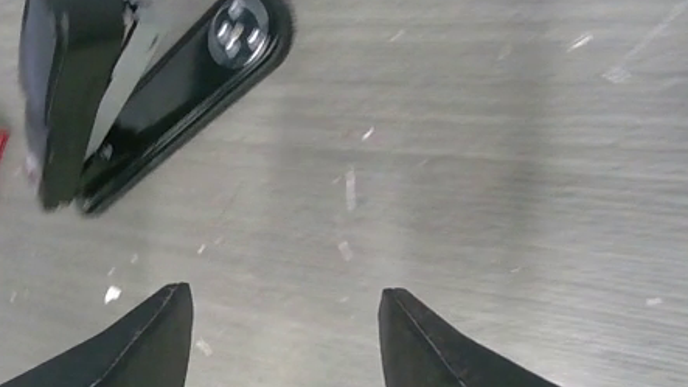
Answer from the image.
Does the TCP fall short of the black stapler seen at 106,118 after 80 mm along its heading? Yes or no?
Yes
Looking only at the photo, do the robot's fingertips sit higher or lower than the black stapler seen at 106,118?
Lower
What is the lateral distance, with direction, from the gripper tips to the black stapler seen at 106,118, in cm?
7.8 cm to the left
